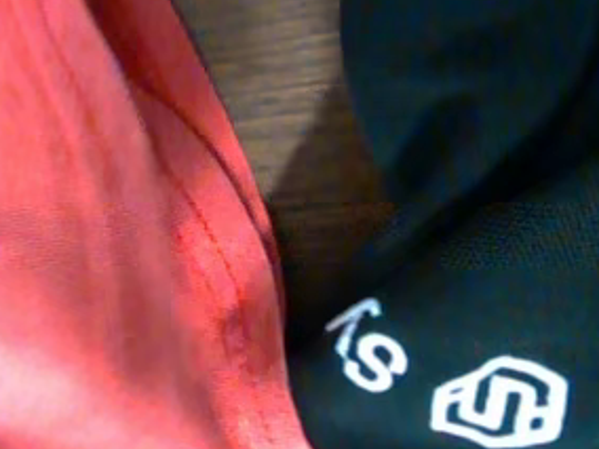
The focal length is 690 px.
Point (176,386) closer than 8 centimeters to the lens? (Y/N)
N
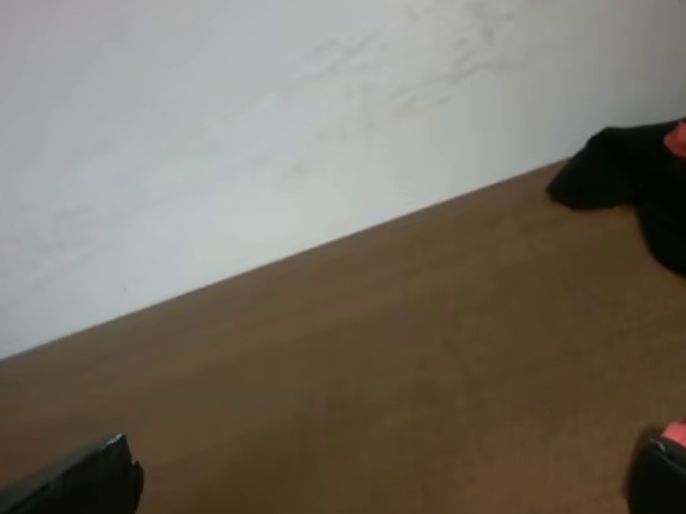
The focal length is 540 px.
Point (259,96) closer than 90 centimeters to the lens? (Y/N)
Y
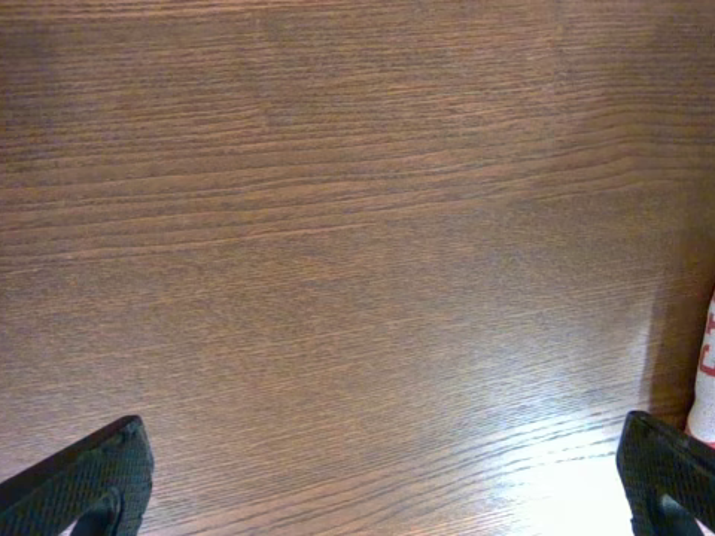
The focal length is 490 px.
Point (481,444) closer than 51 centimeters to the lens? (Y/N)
Y
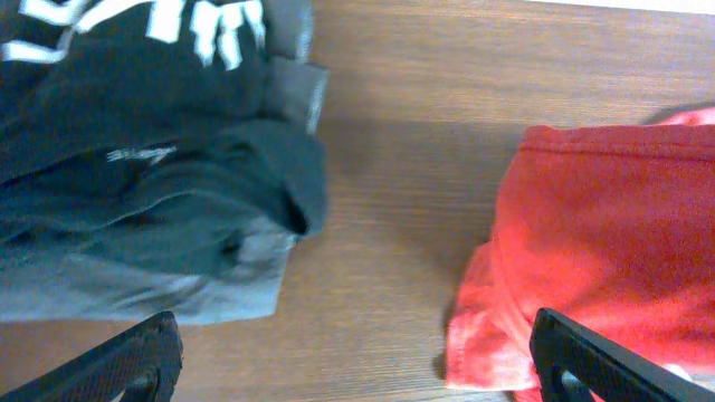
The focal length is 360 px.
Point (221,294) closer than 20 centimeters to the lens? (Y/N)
N
